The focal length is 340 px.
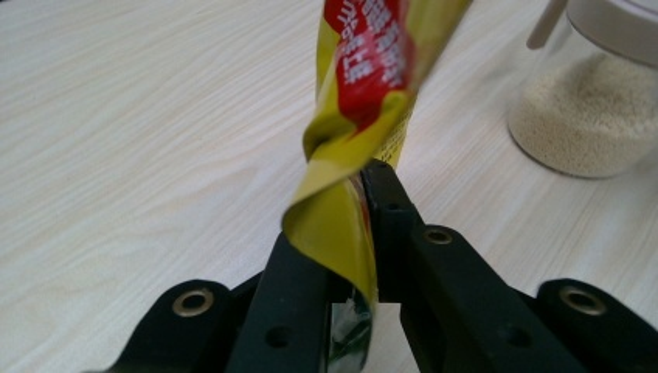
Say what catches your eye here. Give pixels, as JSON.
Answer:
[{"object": "twisted pouch", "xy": [365, 70]}]

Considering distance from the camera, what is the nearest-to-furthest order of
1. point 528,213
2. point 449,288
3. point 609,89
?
point 449,288, point 609,89, point 528,213

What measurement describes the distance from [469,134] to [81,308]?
24.1 centimetres

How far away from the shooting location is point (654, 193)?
19.6 centimetres

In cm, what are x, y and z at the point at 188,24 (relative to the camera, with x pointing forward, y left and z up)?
(31.2, 13.0, 15.1)

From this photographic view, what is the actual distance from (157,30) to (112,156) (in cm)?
15.4

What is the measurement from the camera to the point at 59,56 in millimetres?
283

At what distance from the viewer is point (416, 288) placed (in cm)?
7.5

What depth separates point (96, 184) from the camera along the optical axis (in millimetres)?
204

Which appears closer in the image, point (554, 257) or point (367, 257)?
point (367, 257)

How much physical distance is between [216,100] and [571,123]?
8.93 inches

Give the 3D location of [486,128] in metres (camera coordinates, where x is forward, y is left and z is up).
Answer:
(0.228, -0.107, 0.040)

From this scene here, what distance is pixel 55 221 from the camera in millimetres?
189

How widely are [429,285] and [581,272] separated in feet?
0.493

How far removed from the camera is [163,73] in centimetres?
26.8

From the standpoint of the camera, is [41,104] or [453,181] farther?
[41,104]

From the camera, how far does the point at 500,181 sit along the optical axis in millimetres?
202

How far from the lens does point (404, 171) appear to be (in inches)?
8.12
